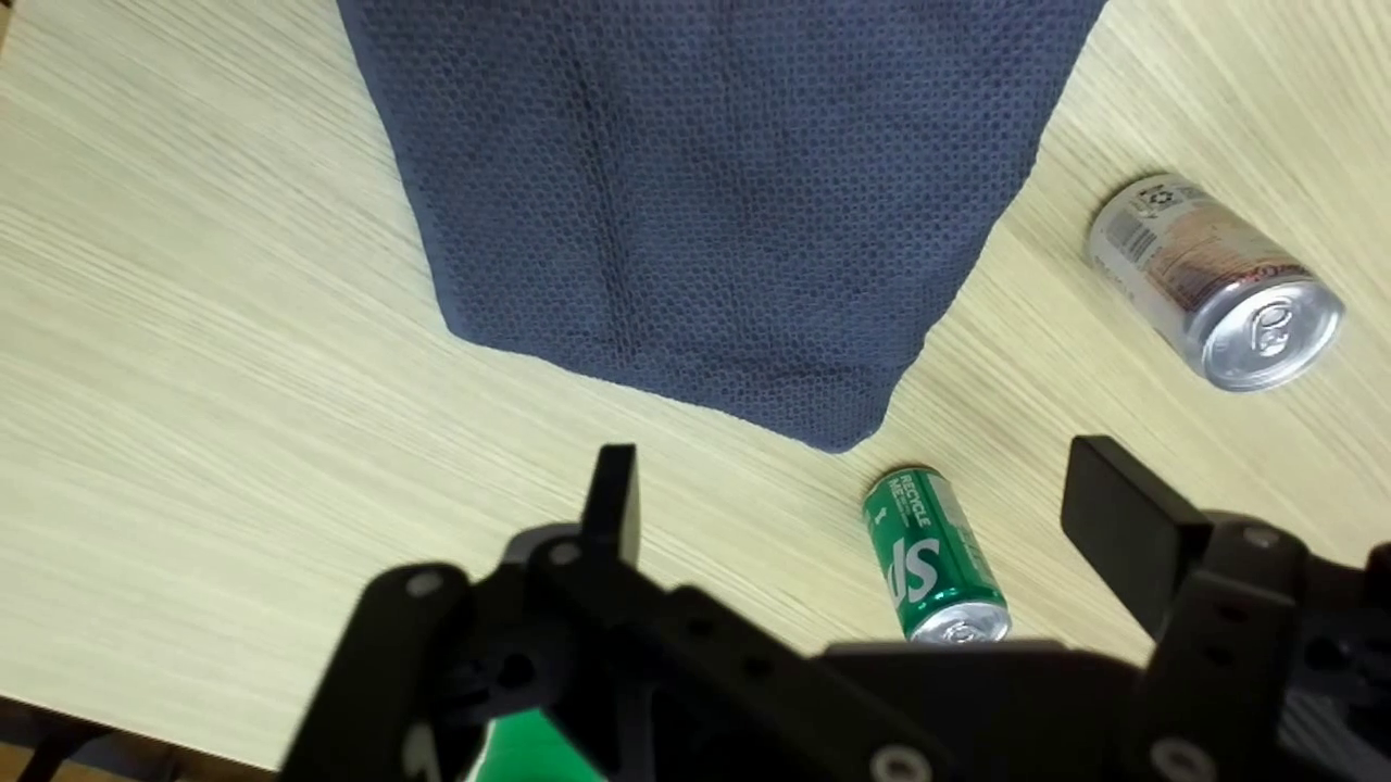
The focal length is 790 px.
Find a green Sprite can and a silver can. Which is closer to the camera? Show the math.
Green Sprite can: at (937, 554), depth ≈ 43.1 cm
Silver can: at (1217, 284), depth ≈ 31.5 cm
Depths: 31.5 < 43.1
Answer: silver can
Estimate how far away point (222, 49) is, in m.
0.326
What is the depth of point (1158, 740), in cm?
7.1
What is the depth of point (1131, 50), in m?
0.348
